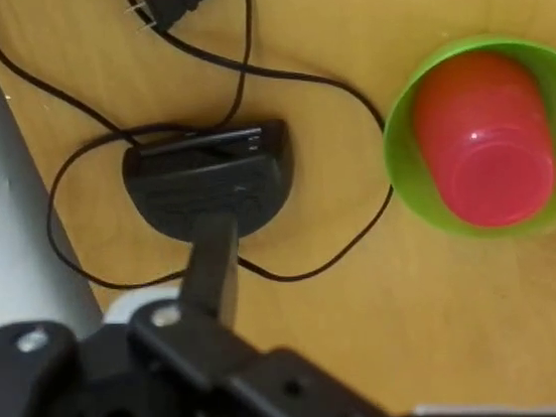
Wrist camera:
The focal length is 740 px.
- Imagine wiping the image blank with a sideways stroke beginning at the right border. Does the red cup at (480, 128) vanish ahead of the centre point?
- yes
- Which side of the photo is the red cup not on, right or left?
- left
